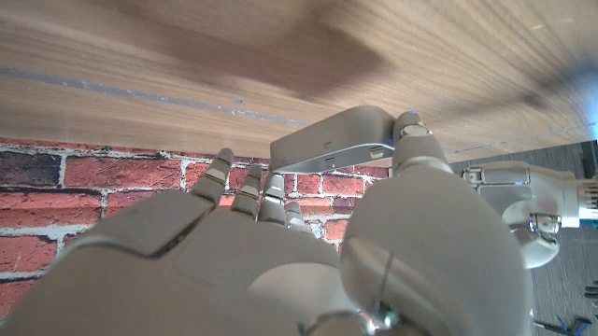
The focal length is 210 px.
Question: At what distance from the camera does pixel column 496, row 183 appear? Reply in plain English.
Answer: I'd say 10.9 in.

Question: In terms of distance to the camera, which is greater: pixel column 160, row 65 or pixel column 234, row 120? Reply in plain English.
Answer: Pixel column 234, row 120 is farther.

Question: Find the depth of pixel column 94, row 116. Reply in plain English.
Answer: 10.9 in, roughly.

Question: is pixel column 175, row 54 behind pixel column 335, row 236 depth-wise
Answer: no

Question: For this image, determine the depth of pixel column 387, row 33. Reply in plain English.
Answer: The camera is 6.3 in from pixel column 387, row 33.

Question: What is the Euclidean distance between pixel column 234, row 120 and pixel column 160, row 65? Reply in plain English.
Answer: Straight line: 5.2 in.

